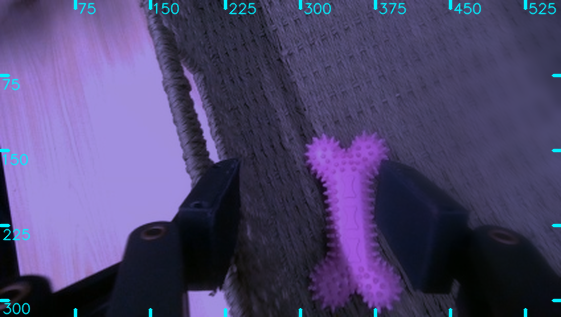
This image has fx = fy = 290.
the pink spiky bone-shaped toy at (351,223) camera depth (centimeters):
19
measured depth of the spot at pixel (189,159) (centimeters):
12
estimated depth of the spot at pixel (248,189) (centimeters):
22
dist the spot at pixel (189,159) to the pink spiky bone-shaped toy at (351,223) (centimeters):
11
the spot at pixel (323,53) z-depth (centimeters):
24
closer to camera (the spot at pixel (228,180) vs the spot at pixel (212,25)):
spot at pixel (228,180)
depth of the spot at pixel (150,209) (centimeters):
25
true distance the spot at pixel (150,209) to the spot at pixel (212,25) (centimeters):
18
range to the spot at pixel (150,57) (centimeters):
28
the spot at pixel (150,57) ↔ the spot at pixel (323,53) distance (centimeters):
17
